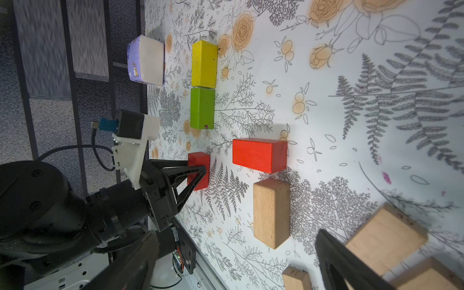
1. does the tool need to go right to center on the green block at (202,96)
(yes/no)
No.
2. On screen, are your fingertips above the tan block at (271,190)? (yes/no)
No.
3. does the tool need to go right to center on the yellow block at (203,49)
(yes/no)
No.
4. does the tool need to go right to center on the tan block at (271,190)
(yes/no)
Yes.
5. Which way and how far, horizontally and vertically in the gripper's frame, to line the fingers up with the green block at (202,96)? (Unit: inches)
2.1 in left, 1.6 in up.
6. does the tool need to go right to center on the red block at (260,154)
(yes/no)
Yes.
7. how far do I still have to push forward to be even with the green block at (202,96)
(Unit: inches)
7.8 in.
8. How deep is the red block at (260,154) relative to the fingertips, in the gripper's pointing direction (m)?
0.086 m.
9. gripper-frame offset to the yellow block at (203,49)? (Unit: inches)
1.9 in left, 3.9 in up, 8.3 in forward.
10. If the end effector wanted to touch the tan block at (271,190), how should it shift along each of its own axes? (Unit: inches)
1.4 in right, 0.9 in down, 2.6 in forward.
